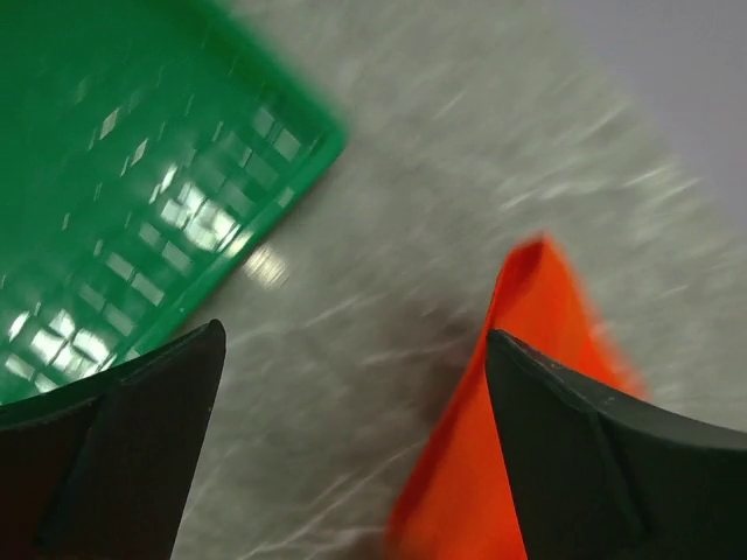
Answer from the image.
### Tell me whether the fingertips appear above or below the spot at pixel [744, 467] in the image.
Above.

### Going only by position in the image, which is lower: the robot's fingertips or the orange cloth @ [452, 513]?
The orange cloth @ [452, 513].

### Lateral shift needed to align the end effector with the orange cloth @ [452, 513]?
2.7 in to the right.

